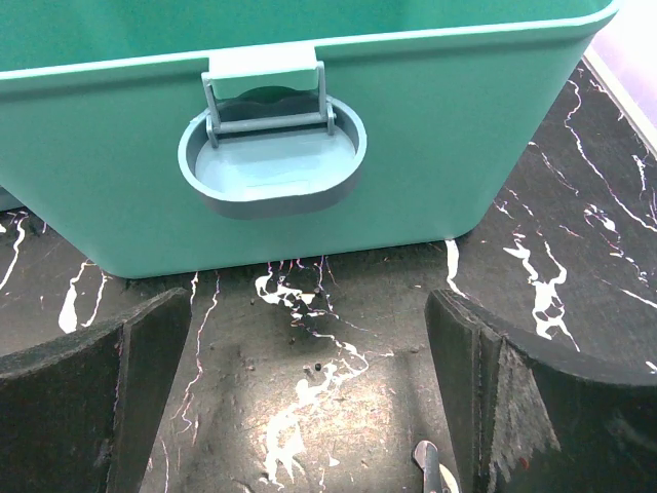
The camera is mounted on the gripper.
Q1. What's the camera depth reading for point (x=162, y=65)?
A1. I'd estimate 10.3 cm.

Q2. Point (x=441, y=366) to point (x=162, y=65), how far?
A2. It's about 12.0 cm.

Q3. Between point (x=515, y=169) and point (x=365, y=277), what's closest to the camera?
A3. Point (x=365, y=277), it seems.

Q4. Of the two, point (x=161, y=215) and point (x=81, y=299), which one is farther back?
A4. point (x=81, y=299)

